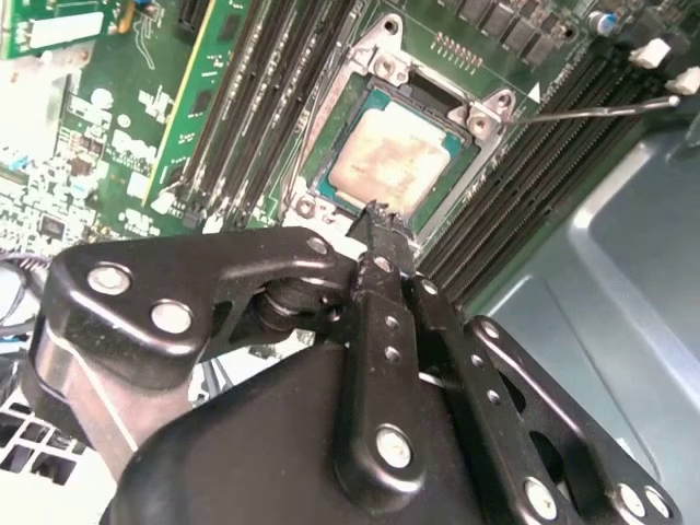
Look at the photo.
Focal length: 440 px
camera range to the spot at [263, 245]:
10.1 centimeters
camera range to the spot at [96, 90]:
18.1 centimeters
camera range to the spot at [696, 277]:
14.8 centimeters
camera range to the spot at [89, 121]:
18.9 centimeters
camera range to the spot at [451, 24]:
16.5 centimeters
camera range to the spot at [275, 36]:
16.7 centimeters
